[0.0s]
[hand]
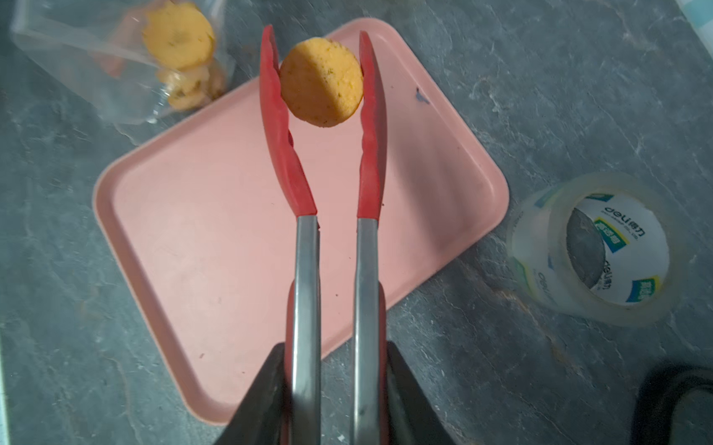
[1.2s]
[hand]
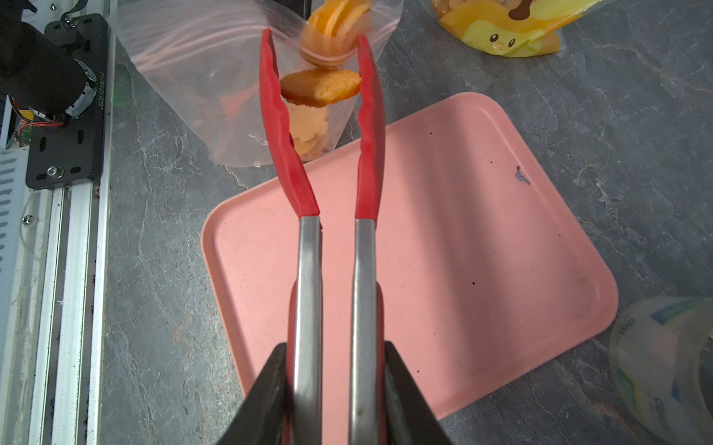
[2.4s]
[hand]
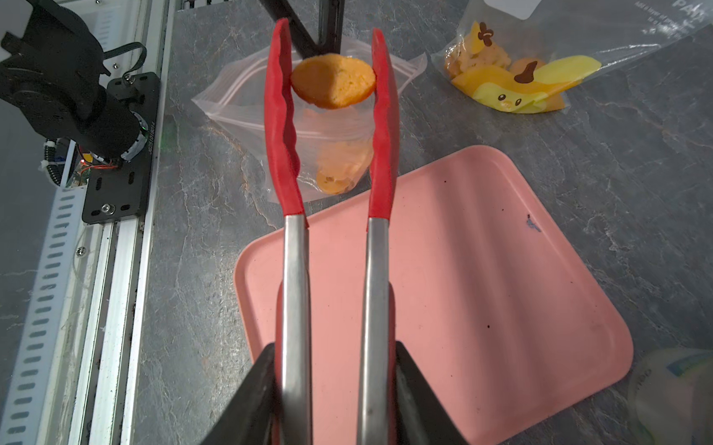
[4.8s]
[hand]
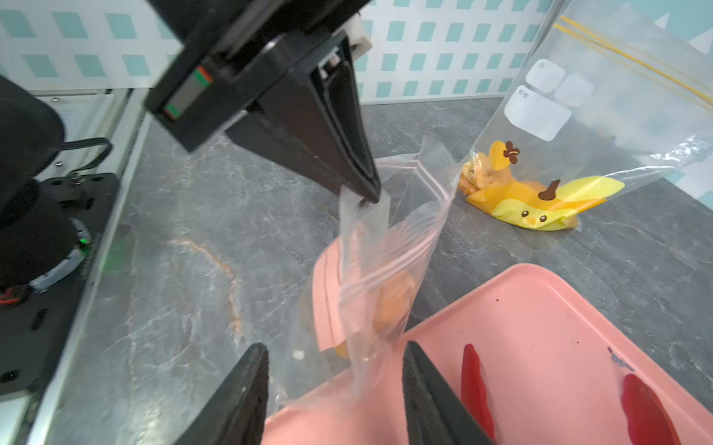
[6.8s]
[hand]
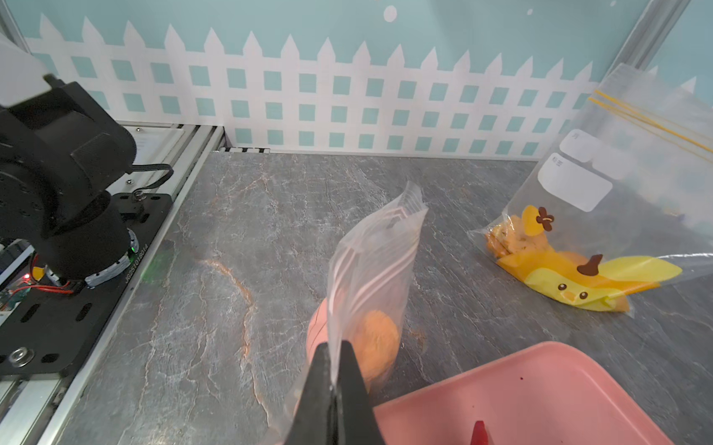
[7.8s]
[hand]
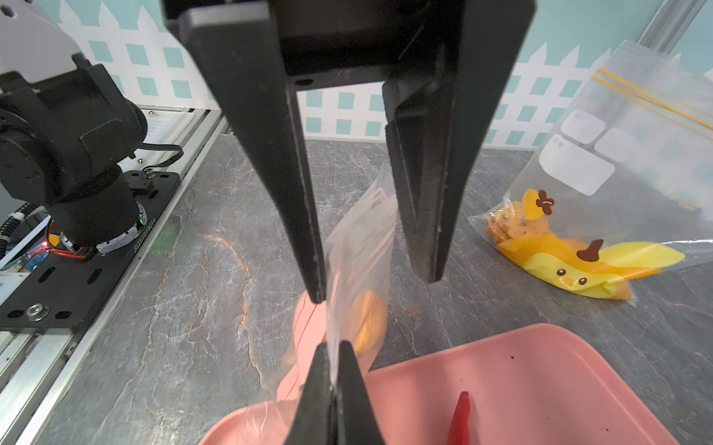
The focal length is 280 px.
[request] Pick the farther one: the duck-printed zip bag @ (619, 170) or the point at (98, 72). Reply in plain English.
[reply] I think the duck-printed zip bag @ (619, 170).
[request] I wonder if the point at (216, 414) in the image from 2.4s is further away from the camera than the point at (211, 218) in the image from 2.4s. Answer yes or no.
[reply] No.
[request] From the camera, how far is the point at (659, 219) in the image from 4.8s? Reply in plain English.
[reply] Depth: 378 mm.
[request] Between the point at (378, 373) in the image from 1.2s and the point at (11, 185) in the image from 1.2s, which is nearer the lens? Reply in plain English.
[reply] I'd say the point at (378, 373) in the image from 1.2s.
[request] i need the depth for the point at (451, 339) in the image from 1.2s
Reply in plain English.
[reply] Estimated at 243 mm.
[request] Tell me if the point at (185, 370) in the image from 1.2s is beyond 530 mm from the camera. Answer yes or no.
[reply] No.
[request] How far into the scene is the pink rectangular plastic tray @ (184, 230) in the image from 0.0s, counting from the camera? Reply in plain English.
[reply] 231 mm.
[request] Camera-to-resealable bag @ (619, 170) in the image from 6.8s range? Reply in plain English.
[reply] Somewhere near 243 mm.
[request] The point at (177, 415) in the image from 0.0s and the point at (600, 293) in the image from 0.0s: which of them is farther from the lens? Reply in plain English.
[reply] The point at (600, 293) in the image from 0.0s lies farther out.
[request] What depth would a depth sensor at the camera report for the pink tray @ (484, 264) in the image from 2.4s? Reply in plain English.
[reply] It's roughly 283 mm from the lens.
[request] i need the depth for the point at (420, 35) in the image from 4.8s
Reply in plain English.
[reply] It's about 505 mm away.
